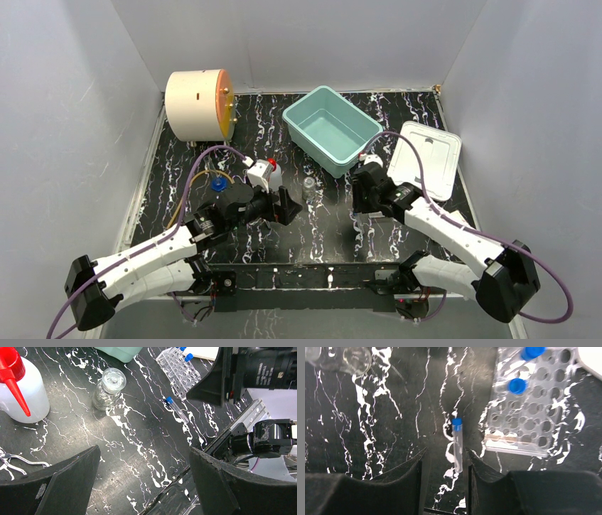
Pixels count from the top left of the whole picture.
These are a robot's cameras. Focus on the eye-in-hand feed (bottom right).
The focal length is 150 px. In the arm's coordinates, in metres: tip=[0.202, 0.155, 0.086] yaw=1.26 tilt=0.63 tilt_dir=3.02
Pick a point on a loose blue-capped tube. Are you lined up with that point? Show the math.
Loose blue-capped tube: at (456, 448)
Where the gripper would land if lowered vertically: (454, 431)
Gap right in the picture ≈ 0.003 m
Gap up in the picture ≈ -0.027 m
Picture right, in the arm's axes = (cos(yaw), sin(yaw)) = (cos(1.26), sin(1.26)) = (0.306, 0.952)
Picture up, in the arm's axes = (-sin(yaw), cos(yaw)) = (-0.952, 0.306)
Move = gap right * picture right + gap up * picture up = 0.003 * (0.306, 0.952) + (-0.027) * (-0.952, 0.306) = (0.027, -0.005) m
Goal = tip + move = (0.202, 0.155) + (0.027, -0.005) = (0.229, 0.150) m
Distance to move = sqrt(0.027^2 + (-0.005)^2) = 0.027 m
Lined up (within 0.02 m)? 0.027 >= 0.02, so no
